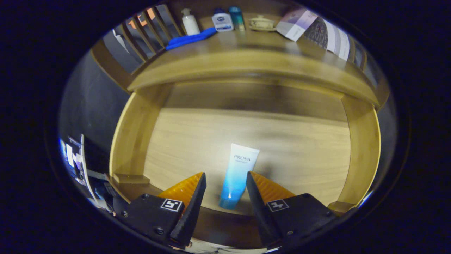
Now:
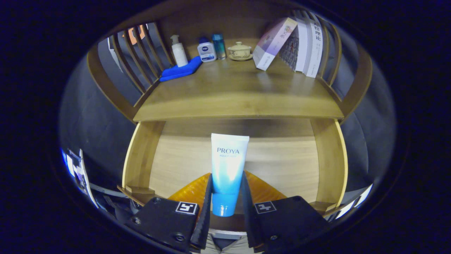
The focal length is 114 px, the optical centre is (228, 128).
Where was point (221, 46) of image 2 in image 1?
[238, 19]
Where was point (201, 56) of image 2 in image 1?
[216, 26]
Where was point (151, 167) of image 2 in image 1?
[147, 149]
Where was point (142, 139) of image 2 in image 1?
[136, 112]
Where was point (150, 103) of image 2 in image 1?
[151, 68]
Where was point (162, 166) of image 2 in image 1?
[160, 147]
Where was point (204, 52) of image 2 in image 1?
[220, 21]
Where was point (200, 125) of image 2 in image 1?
[212, 95]
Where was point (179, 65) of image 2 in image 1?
[189, 34]
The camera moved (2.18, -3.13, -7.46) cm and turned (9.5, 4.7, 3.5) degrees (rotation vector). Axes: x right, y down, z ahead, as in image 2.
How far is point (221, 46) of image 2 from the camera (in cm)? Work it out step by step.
Same point in image 1: (238, 19)
Lens distortion: too large to triangulate
Depth by eye ≈ 30.8 cm
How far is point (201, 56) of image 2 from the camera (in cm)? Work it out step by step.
Same point in image 1: (216, 26)
Lens distortion: too large to triangulate
Depth by eye ≈ 33.6 cm
